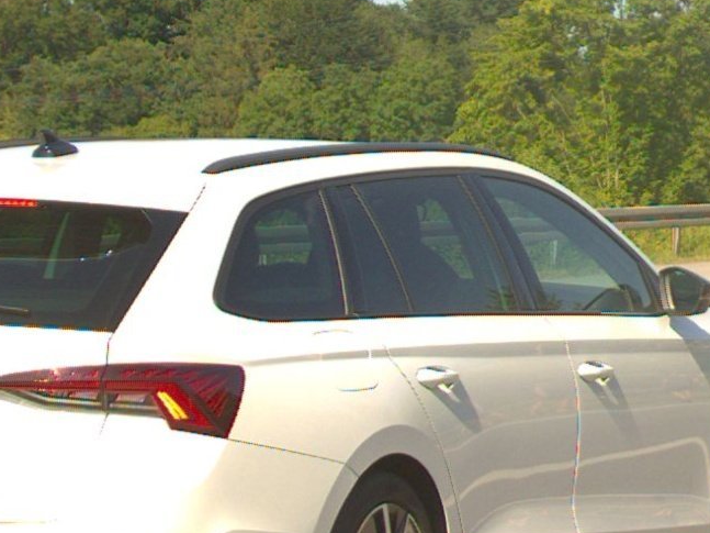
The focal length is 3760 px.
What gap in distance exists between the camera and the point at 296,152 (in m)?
9.93

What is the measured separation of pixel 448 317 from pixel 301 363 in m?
0.93

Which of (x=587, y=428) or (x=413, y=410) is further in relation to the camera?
(x=587, y=428)

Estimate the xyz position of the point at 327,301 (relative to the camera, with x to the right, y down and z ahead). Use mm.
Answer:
(-66, 86, 9259)

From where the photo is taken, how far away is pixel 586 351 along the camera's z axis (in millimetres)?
10250

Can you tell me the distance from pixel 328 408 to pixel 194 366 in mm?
415

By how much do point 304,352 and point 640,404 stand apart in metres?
1.77

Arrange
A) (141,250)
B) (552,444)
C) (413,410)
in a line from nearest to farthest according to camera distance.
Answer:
(141,250), (413,410), (552,444)

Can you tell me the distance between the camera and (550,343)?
10.1 metres

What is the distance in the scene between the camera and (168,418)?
8704 millimetres

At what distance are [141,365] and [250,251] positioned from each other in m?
0.58

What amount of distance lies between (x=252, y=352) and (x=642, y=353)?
1983 mm

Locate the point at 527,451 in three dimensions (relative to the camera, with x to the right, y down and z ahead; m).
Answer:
(0.45, 0.48, 9.88)

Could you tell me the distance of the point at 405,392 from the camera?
9302 mm

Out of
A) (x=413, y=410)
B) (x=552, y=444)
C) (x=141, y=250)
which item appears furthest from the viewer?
(x=552, y=444)

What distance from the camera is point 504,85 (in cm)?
7861

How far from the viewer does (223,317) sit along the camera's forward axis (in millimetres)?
8814

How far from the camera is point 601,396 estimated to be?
33.7 feet

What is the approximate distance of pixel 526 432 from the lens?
9877mm

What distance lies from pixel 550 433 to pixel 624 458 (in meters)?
0.51

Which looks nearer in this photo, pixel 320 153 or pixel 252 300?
pixel 252 300

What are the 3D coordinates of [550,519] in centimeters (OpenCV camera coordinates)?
(52, 67, 1002)

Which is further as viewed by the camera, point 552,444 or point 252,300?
point 552,444
